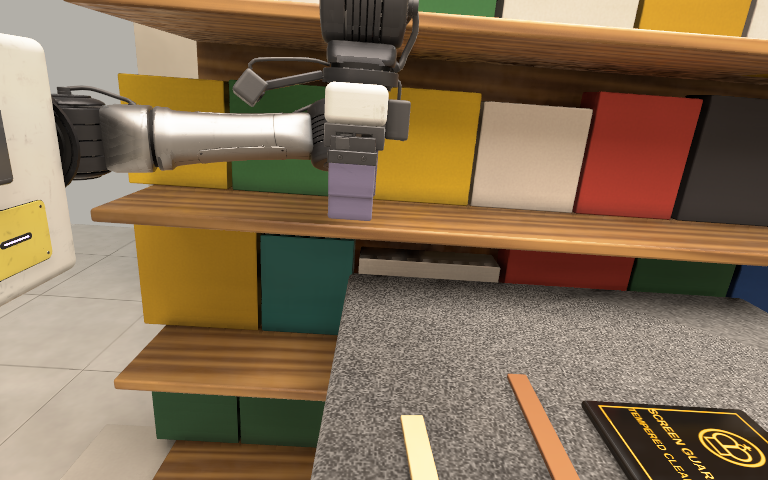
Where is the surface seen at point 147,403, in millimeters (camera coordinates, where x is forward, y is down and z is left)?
(1575, 583, 843)

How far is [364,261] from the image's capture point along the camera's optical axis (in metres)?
1.037

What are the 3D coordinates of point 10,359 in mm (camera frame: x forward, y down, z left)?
(1759, 476, 1487)

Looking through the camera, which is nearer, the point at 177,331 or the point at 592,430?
the point at 592,430

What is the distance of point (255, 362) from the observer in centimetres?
96.7

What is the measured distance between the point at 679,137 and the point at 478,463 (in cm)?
84.6

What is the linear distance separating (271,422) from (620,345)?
87.5cm

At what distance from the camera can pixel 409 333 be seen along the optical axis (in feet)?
2.448

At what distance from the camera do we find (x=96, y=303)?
2.242 m

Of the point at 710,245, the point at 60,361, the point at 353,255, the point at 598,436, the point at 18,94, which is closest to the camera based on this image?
the point at 18,94

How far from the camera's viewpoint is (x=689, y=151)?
0.982m

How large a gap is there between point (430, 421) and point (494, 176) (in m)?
0.594

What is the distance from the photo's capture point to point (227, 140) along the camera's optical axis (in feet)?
2.086

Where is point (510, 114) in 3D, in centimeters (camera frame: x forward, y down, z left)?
(93.5, -26.6, -26.8)

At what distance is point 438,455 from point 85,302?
2.356 m

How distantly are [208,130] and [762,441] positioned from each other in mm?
818

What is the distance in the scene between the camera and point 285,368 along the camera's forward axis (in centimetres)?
95.4

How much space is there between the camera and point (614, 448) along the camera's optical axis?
50.8 centimetres

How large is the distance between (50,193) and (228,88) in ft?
1.684

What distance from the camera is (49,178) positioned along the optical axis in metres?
0.510

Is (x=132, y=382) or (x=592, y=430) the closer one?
(x=592, y=430)

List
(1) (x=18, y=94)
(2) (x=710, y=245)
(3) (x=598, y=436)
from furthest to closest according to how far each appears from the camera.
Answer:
(2) (x=710, y=245)
(3) (x=598, y=436)
(1) (x=18, y=94)

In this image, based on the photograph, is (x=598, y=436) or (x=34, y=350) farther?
(x=34, y=350)
